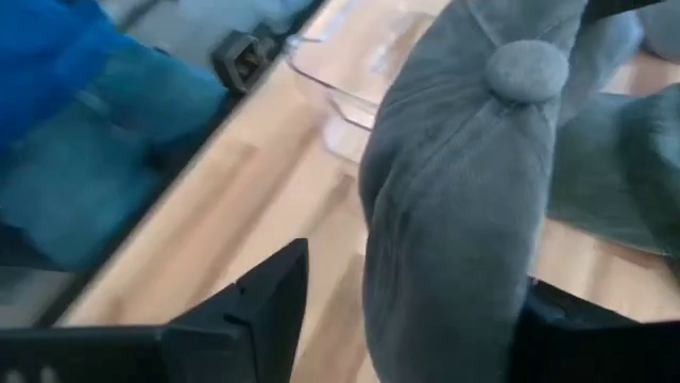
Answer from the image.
(1) What movement along the gripper's own three axes takes its tips to the top button?
Solution: right 0.029 m / up 0.055 m / back 0.017 m
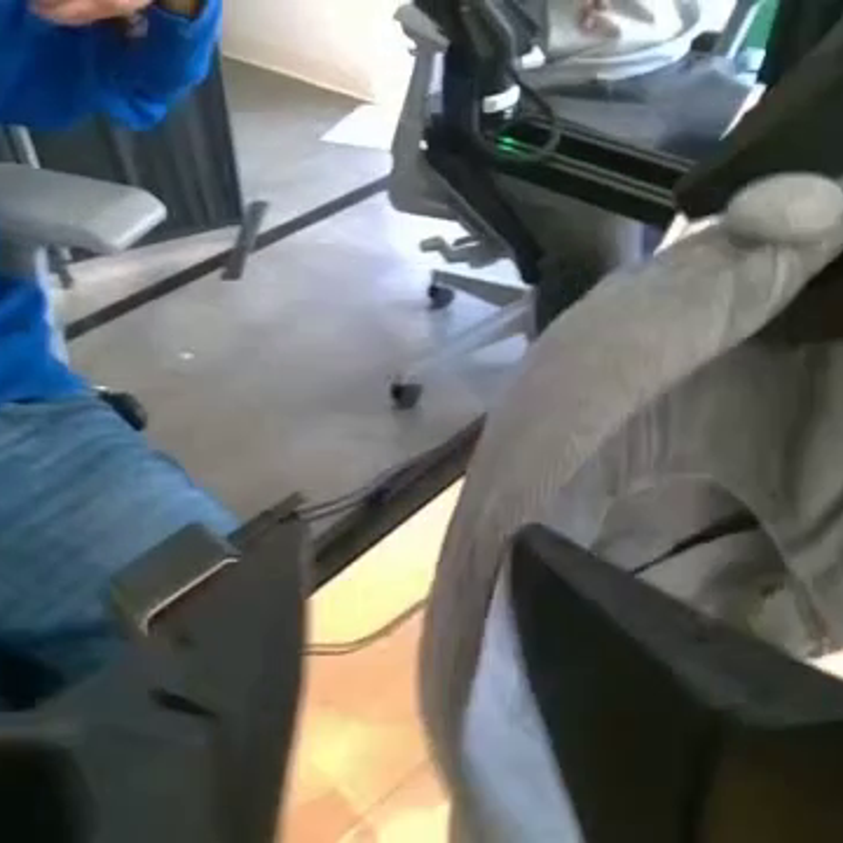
(2) What movement along the gripper's own three axes takes its tips to the top button?
Solution: right 0.060 m / up 0.045 m / forward 0.029 m
